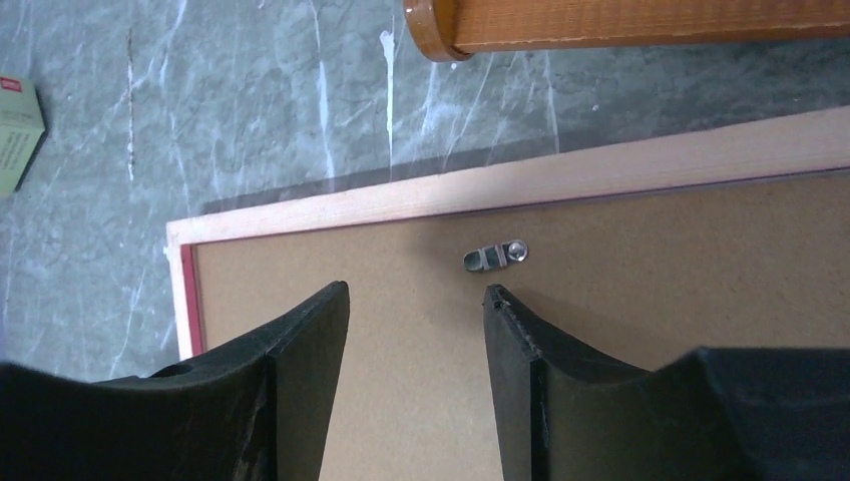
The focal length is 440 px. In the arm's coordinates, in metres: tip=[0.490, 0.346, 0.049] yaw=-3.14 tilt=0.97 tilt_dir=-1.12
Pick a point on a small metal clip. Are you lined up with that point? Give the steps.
Small metal clip: pixel (491, 258)
Where the gripper would land, going straight down: (450, 285)
Gap right in the image ≈ 0.018 m
Gap up in the image ≈ 0.011 m
Image right, in the arm's axes = (cos(yaw), sin(yaw)) = (cos(-3.14), sin(-3.14)) = (-1.000, -0.002)
Image up, in the arm's axes = (-sin(yaw), cos(yaw)) = (0.002, -1.000)
Move = gap right × image right + gap up × image up = 0.018 × (-1.000, -0.002) + 0.011 × (0.002, -1.000) = (-0.018, -0.011) m
New position = tip + move = (0.490, 0.346) + (-0.018, -0.011) = (0.472, 0.335) m
Length of the move = √((-0.018)² + (-0.011)²) = 0.021 m
Lined up (within 0.02 m)? 0.021 ≥ 0.02, so no
